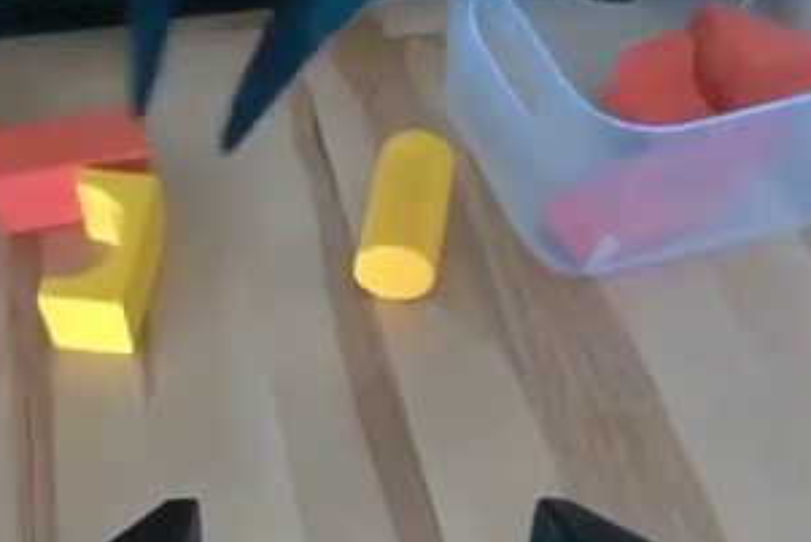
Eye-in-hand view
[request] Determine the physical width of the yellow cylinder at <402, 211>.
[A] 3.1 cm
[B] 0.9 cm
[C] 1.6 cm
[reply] A
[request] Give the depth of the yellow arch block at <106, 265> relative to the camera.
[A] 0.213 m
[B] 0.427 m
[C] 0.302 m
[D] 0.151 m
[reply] C
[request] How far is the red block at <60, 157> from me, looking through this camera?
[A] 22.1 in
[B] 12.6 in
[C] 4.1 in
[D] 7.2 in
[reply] B
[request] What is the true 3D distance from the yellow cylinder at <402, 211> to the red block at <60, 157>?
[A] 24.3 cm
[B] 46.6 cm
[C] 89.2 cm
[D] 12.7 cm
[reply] D
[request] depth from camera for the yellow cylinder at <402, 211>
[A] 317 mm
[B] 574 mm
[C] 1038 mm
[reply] A
